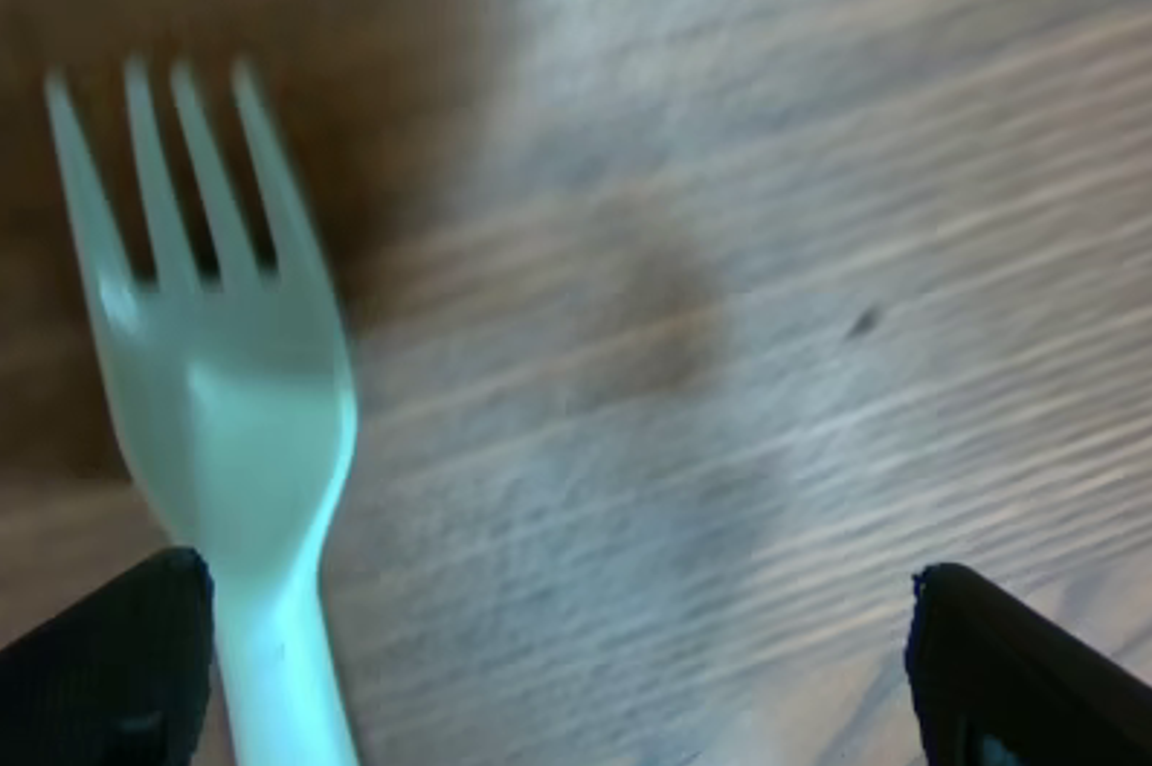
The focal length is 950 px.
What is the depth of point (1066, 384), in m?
0.129
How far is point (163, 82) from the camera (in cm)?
9.4
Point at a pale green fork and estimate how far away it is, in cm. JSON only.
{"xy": [221, 346], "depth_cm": 10.0}
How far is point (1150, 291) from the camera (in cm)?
12.6
